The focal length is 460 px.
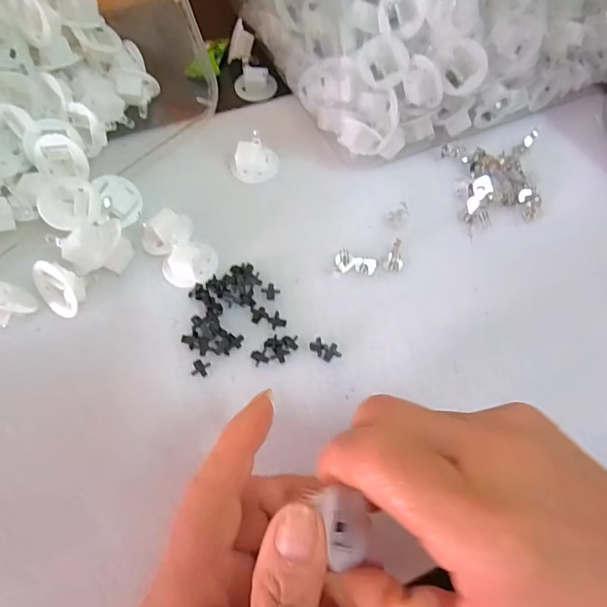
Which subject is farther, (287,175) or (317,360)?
(287,175)

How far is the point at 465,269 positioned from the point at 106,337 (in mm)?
214

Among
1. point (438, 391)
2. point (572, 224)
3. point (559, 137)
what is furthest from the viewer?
point (559, 137)

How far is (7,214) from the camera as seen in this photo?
27.1 cm

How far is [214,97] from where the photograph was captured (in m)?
0.326

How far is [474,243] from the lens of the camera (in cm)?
29.0

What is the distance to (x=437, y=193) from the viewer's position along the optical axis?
0.306 metres

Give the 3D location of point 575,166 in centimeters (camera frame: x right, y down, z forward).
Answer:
(18.5, -9.3, 31.4)

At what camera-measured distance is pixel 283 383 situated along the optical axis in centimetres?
24.6

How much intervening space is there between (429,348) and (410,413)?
0.105 metres

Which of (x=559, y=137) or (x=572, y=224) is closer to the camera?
(x=572, y=224)

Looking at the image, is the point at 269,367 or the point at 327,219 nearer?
the point at 269,367

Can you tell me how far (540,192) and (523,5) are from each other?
11.3 cm

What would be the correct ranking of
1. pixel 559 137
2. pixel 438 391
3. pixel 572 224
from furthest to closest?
pixel 559 137 → pixel 572 224 → pixel 438 391

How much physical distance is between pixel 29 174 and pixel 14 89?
0.058 meters

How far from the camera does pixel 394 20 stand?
29.4 cm

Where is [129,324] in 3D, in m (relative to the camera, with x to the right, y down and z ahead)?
(-0.099, 0.012, 0.263)

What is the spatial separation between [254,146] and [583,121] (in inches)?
9.51

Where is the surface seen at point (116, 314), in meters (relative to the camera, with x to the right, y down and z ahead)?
(-0.107, 0.006, 0.266)

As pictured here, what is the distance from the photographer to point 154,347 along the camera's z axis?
256 mm

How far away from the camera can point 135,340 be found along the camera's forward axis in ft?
0.849

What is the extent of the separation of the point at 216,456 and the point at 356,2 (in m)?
0.286

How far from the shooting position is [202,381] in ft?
0.810
